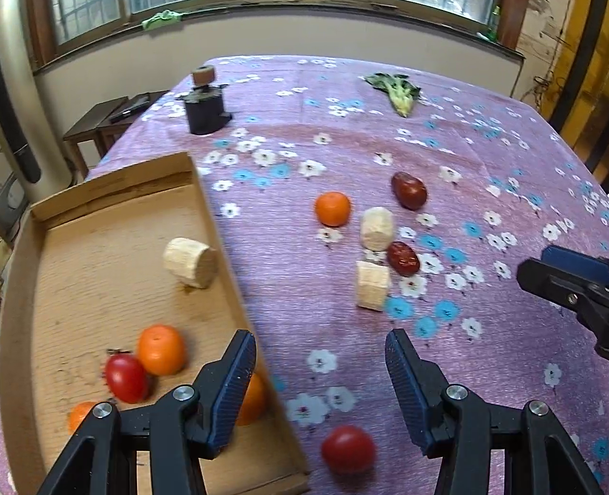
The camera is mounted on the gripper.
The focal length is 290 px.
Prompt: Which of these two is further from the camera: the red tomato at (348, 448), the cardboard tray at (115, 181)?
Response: The cardboard tray.

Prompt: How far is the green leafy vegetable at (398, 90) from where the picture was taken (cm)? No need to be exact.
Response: 45 cm.

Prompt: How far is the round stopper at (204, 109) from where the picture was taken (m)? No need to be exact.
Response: 0.35 m.

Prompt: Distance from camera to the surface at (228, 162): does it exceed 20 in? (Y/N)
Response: N.

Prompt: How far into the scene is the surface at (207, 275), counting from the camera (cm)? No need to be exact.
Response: 21 cm.

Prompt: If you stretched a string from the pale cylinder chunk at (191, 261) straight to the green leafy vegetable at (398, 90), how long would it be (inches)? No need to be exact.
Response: 18 in.

